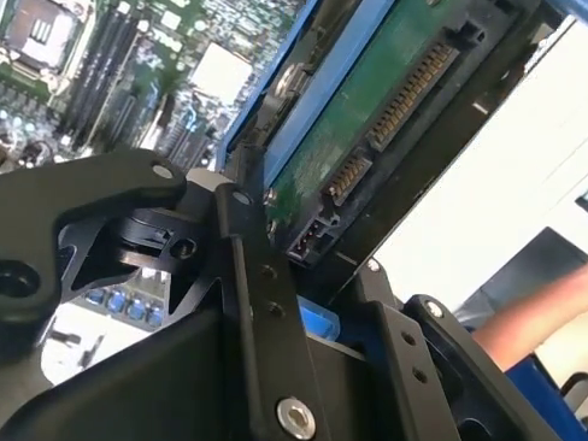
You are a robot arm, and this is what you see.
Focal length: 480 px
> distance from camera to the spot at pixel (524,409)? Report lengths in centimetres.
9.9 centimetres
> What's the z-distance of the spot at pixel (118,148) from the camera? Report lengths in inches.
19.2 inches
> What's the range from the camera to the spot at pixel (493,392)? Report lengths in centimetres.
10.0 centimetres
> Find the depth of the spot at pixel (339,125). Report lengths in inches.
4.7 inches
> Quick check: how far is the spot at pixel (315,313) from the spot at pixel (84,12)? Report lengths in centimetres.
41.1 centimetres
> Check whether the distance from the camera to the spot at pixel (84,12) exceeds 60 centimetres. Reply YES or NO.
NO
